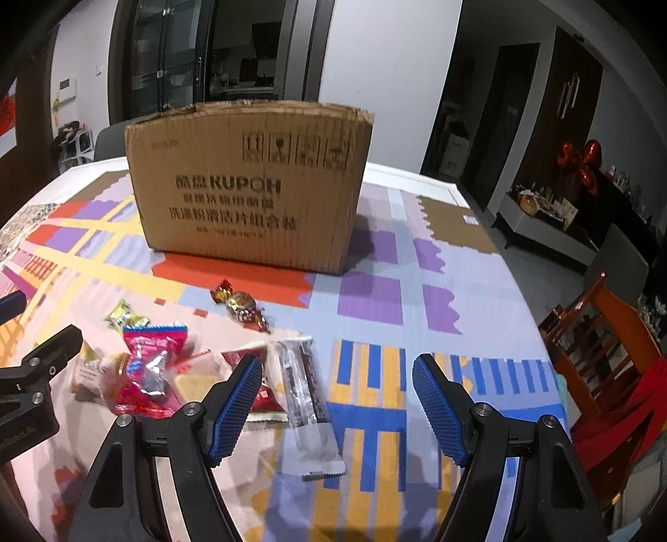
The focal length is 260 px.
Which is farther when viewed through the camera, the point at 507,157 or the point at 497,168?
the point at 497,168

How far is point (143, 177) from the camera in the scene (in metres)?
0.18

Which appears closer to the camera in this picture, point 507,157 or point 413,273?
point 413,273

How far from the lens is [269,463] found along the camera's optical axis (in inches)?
5.26

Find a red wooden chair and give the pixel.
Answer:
(605, 355)

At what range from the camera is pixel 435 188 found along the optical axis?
51.7cm

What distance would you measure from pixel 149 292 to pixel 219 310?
88mm

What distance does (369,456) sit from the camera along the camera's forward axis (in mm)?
146

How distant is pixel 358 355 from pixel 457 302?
0.446 feet

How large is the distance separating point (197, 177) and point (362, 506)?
0.28 m

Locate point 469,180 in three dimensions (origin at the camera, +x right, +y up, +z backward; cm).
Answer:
(168.9, 136.8, -279.0)

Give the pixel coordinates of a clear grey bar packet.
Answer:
(309, 392)

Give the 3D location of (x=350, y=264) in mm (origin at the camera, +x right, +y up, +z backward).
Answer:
(14, 25, -280)

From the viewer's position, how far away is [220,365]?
0.18m

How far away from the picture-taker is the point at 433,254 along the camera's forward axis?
12.59 inches

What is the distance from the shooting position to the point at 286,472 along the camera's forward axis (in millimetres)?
131

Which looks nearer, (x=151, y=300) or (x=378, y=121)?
(x=151, y=300)

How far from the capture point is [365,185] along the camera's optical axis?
0.46m

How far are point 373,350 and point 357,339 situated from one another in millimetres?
16
